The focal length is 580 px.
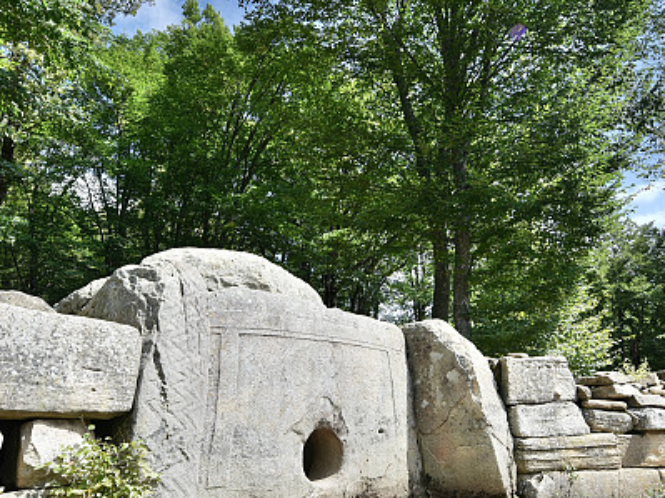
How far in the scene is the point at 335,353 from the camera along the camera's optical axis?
4333 millimetres

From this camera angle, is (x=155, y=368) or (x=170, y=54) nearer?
(x=155, y=368)

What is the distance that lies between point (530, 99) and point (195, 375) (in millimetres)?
7949

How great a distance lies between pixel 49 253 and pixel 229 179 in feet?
15.4

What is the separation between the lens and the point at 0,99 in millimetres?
8530

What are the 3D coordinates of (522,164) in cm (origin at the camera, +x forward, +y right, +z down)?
(886, 291, -130)

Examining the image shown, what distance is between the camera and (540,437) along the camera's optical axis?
204 inches

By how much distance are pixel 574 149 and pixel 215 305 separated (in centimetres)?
687

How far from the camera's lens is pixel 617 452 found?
215 inches

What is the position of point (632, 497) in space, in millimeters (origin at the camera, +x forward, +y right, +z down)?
(5468, 2862, 2364)

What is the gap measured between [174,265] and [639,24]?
965 cm

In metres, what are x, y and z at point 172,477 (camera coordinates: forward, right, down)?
(3.05, -0.83, 1.19)

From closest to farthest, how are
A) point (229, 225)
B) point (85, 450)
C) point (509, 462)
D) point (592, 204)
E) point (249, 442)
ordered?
point (85, 450) → point (249, 442) → point (509, 462) → point (592, 204) → point (229, 225)

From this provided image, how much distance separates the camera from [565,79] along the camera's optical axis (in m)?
9.67

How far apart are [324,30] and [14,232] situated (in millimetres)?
6727

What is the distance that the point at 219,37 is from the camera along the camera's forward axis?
550 inches

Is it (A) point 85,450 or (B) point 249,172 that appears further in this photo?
(B) point 249,172

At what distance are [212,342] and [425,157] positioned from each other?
21.0ft

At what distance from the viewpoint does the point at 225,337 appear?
12.2 ft

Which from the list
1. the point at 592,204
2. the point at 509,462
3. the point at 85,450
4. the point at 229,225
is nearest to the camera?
the point at 85,450

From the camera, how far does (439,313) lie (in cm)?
979

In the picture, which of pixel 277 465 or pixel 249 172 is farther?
pixel 249 172

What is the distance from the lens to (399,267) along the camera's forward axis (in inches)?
567
